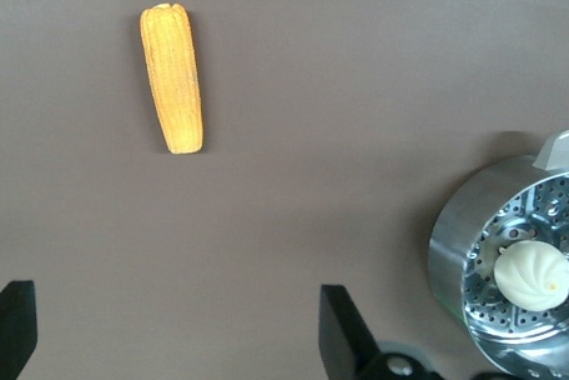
**Question:** Would you say the corn is left or right of the gripper? Tell me briefly.
**Answer:** Left.

**Question:** How far must you still advance to be level with the corn? Answer in a sentence.
**Answer:** It's 32.6 cm.

